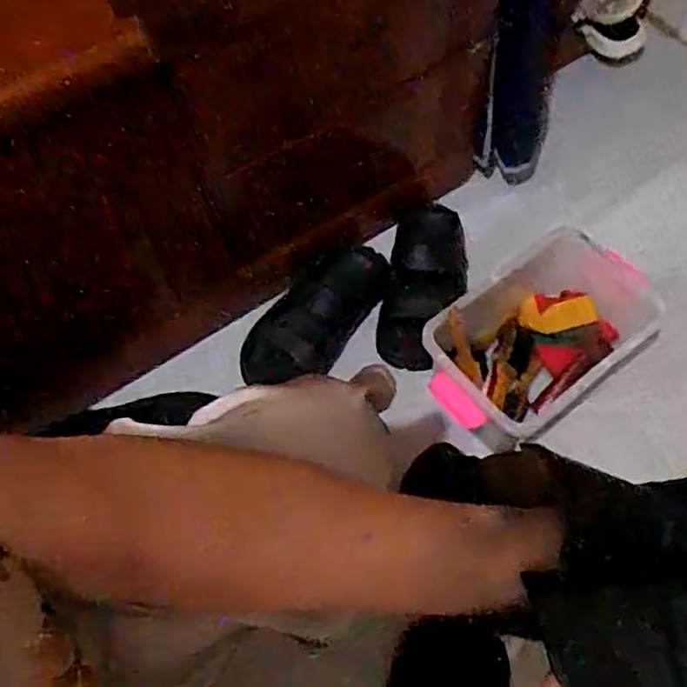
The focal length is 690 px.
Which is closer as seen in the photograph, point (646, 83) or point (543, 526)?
point (543, 526)

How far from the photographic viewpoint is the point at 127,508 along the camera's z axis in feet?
1.146

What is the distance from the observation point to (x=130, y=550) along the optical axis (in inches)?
13.66

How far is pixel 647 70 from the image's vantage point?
122.1 cm

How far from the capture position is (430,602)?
370 millimetres

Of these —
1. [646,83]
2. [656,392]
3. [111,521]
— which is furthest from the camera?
[656,392]

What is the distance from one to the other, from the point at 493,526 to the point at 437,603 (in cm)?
5.1

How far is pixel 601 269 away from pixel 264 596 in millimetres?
777

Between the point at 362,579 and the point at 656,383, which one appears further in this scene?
the point at 656,383

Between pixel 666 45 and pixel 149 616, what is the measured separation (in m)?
1.235

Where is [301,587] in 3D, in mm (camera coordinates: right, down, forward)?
(-23, 131, 370)

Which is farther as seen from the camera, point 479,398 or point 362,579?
point 479,398

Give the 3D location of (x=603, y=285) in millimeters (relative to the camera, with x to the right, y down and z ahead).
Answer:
(374, -83, 995)

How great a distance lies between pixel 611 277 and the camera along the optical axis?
99.0cm

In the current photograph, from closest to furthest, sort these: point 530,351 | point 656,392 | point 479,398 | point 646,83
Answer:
1. point 479,398
2. point 530,351
3. point 646,83
4. point 656,392

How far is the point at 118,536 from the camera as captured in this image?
0.346 metres

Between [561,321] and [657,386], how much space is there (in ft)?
1.677

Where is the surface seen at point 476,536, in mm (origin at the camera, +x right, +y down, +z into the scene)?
(71, 103, 369)

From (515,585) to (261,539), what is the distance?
0.446ft

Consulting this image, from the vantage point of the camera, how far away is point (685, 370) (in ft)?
4.339

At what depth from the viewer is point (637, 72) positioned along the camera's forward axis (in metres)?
1.208

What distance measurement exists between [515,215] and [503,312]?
294 millimetres

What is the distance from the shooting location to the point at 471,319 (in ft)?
3.322
